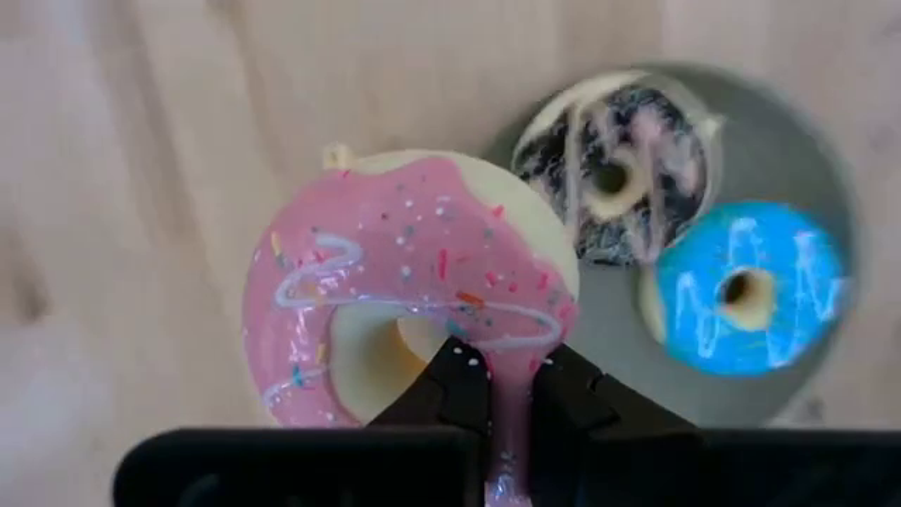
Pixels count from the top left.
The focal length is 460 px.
Could you tell me the width of the blue sprinkled donut near (739, 293)? Tell me briefly.
Just about 8.5 cm.
Pick the farther one: the pink donut near (389, 238) or the blue sprinkled donut near (739, 293). Tell me briefly.
It would be the blue sprinkled donut.
